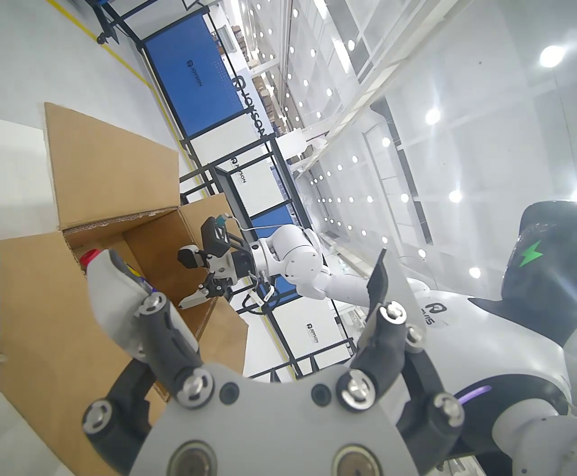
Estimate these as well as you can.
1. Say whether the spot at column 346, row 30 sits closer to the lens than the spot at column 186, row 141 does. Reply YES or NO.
NO
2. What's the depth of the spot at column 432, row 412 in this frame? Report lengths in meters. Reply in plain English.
The spot at column 432, row 412 has a depth from the camera of 0.06m.
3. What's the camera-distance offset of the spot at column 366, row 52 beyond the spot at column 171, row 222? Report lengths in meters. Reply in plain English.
Compared with the spot at column 171, row 222, the spot at column 366, row 52 is farther from the lens by 3.63m.
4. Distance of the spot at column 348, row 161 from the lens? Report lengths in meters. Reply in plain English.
The depth of the spot at column 348, row 161 is 6.03m.
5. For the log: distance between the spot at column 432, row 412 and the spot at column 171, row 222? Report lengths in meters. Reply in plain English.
A straight line from the spot at column 432, row 412 to the spot at column 171, row 222 would be 0.54m long.
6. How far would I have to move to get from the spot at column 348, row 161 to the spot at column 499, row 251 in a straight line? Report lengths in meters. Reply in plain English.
The vector from the spot at column 348, row 161 to the spot at column 499, row 251 has a length of 3.94m.
